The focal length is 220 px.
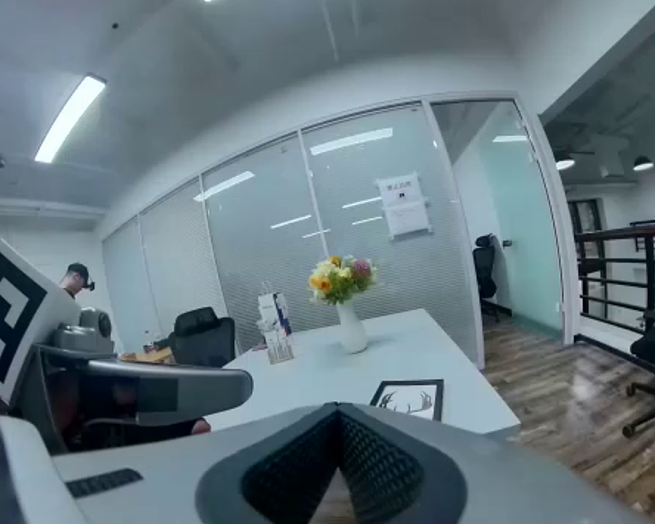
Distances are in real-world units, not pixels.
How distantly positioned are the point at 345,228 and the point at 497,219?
2122mm

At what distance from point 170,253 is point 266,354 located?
2.06m

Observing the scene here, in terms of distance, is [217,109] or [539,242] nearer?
[539,242]

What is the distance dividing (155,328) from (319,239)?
2.38 metres

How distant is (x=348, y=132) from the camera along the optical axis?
187.7cm

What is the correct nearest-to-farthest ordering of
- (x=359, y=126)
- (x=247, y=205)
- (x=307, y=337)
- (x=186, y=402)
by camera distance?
(x=186, y=402) < (x=307, y=337) < (x=359, y=126) < (x=247, y=205)

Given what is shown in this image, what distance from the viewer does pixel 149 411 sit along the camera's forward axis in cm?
8.5

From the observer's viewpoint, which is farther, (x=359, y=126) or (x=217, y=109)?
(x=217, y=109)

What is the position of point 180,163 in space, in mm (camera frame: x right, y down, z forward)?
(-1703, -1201, 2315)

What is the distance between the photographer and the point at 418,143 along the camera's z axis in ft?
5.75

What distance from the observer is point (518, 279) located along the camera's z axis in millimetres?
2133

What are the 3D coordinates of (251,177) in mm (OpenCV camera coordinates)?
(-724, -817, 2075)

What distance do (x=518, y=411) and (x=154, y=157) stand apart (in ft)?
14.56

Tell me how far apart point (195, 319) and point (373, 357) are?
4.752ft

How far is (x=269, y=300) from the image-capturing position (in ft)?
4.36

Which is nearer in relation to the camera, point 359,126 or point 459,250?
point 459,250

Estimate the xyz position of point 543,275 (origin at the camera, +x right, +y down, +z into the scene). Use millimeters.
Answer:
(2145, 49, 1677)

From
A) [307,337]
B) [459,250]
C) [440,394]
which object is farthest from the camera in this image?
[459,250]

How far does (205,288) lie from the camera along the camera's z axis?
2.16m

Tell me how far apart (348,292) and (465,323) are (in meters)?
1.41

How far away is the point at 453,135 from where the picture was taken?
2.47 metres

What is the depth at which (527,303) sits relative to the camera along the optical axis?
6.491ft

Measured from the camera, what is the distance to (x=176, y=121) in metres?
2.38
